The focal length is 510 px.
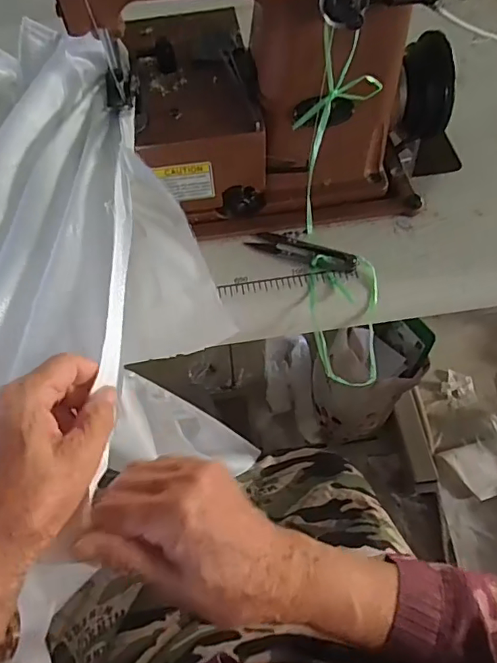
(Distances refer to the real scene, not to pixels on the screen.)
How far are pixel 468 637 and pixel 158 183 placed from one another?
1.167 ft

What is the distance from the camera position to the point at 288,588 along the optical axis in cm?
28.8

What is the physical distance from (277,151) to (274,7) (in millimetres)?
109

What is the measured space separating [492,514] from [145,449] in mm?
835

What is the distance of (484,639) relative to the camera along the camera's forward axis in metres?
0.296

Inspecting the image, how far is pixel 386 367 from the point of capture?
947mm

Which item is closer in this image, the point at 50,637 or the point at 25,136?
the point at 25,136

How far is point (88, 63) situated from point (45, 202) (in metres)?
0.147

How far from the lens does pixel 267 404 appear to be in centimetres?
112.2

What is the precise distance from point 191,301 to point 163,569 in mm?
190

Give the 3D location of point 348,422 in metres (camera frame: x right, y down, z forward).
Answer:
(0.201, 0.183, 1.023)

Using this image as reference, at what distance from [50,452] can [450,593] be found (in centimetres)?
25.2

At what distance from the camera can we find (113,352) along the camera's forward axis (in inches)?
13.01

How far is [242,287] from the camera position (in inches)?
17.67

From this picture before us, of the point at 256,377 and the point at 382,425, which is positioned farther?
the point at 256,377

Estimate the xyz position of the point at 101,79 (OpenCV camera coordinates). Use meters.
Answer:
(-0.128, -0.220, 0.446)

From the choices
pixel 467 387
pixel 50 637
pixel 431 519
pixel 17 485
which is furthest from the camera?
pixel 467 387

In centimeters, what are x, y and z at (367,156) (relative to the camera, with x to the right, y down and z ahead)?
(11.0, -16.2, 47.4)

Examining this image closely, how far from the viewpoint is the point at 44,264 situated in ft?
1.179

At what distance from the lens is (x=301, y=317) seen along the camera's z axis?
1.444 ft

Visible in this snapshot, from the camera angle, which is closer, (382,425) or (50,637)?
(50,637)

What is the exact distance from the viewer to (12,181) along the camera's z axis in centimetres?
38.8

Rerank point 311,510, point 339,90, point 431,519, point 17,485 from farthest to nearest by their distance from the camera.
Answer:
1. point 431,519
2. point 311,510
3. point 339,90
4. point 17,485
